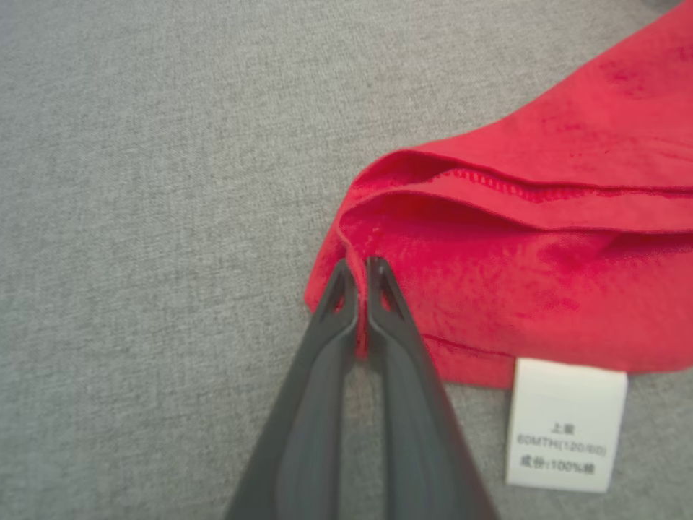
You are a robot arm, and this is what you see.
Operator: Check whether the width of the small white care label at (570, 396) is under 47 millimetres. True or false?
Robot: True
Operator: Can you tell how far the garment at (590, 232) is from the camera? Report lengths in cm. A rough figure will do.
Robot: 10 centimetres
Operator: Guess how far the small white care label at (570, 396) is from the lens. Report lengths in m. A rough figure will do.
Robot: 0.09 metres
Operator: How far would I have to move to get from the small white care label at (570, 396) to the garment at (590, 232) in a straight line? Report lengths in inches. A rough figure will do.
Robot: 2 inches
